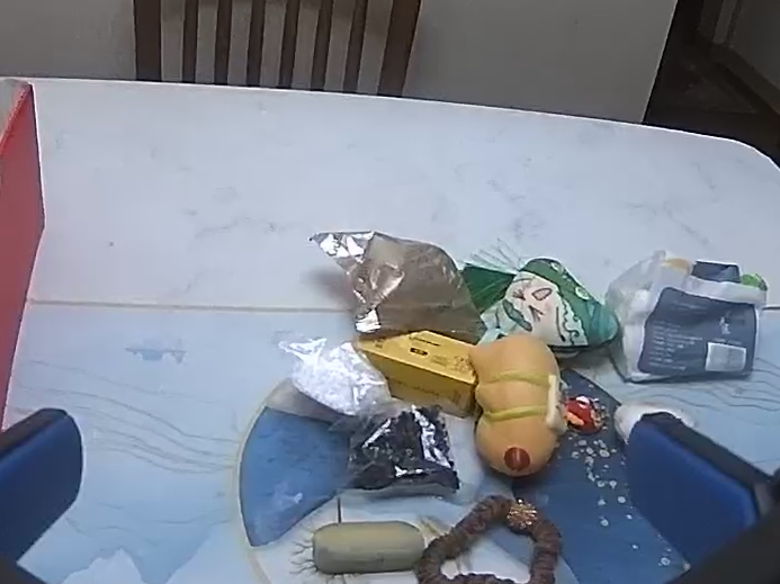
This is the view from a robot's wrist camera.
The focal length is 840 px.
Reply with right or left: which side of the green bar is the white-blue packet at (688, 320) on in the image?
right
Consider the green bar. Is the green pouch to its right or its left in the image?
right
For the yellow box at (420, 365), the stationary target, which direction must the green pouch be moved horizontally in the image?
left
